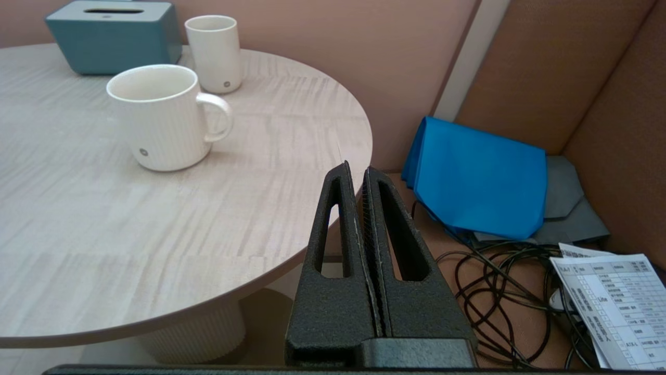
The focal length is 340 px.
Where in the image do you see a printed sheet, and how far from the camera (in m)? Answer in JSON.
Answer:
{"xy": [614, 308], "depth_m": 0.556}

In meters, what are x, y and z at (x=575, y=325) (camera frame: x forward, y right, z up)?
(0.559, 0.418, -0.235)

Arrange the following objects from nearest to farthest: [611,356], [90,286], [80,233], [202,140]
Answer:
[90,286], [80,233], [202,140], [611,356]

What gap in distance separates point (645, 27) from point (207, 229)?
2.773 ft

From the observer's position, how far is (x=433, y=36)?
0.724 metres

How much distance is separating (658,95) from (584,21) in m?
0.191

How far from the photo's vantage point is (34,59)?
61.4 cm

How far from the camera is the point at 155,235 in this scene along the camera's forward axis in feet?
1.078

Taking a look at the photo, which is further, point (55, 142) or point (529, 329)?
point (529, 329)

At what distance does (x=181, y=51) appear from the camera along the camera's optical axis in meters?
0.646

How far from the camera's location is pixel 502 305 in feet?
2.039

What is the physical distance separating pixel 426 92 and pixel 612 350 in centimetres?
61.7

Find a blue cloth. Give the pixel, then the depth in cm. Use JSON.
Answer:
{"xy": [479, 177], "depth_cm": 73.2}

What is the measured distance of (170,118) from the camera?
35.6 centimetres

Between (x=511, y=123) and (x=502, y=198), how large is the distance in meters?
0.199

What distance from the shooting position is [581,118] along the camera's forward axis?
767 millimetres

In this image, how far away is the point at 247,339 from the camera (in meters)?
0.663

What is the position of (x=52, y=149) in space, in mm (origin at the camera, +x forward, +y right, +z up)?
(425, -360, 50)

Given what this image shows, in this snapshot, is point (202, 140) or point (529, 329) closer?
point (202, 140)
